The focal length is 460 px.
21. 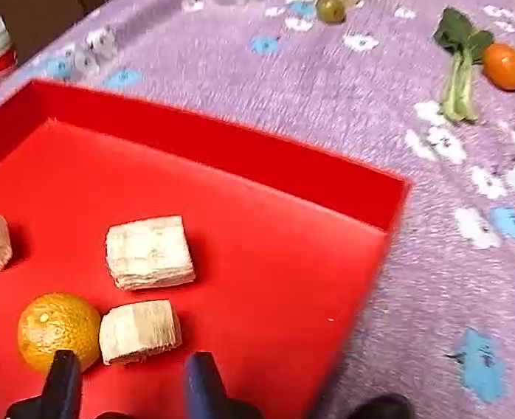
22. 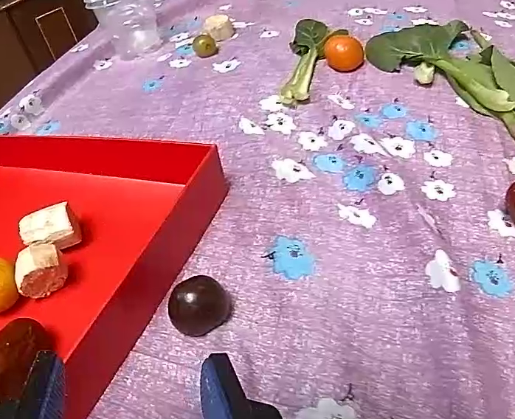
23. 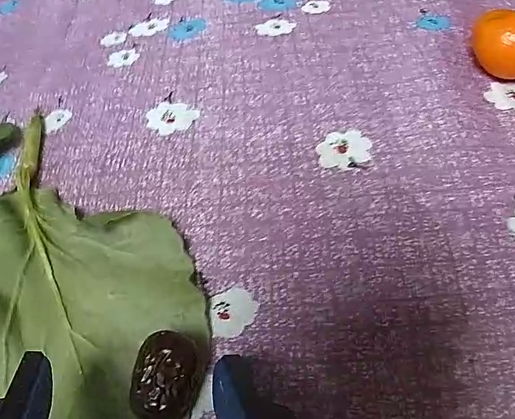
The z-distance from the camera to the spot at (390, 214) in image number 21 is 192mm.
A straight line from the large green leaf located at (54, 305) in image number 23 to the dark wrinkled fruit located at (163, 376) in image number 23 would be 56mm long.
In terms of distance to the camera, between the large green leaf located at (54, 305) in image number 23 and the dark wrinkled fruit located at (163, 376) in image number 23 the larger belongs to the large green leaf.
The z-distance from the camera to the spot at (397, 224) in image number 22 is 233mm.
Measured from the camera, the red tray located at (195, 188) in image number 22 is 239mm away.
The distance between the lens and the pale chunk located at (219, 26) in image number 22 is 452mm.
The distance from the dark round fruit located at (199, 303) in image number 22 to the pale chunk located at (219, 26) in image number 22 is 347mm.
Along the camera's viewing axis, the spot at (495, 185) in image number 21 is 221mm out.
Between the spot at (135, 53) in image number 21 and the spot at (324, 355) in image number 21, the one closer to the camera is the spot at (324, 355) in image number 21.
